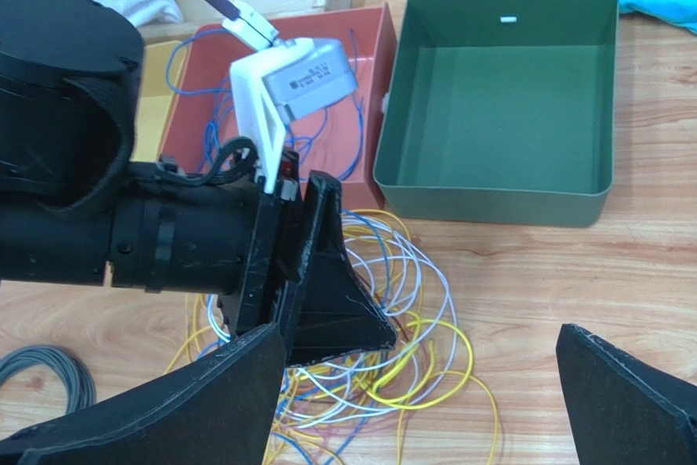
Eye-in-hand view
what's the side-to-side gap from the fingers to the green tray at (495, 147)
6.8 cm right, more or less.

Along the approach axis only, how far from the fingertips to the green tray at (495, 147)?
30.5 cm more.

